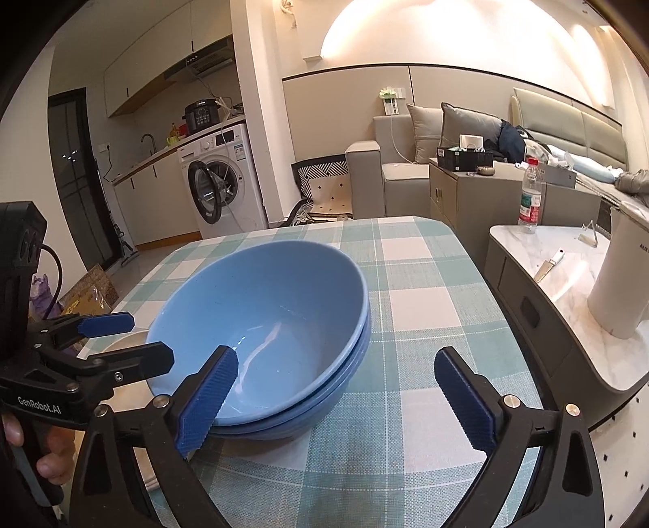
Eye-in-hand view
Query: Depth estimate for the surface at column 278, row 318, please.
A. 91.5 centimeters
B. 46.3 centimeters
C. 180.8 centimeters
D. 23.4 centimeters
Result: D
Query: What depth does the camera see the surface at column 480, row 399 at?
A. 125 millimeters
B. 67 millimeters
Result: B
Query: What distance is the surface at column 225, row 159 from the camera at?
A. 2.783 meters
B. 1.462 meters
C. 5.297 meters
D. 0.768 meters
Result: B
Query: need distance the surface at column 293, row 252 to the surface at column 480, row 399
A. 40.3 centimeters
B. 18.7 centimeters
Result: B
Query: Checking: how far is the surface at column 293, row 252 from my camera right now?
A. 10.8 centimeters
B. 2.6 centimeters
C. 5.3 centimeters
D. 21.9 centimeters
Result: D
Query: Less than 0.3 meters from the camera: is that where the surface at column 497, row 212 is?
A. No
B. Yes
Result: A
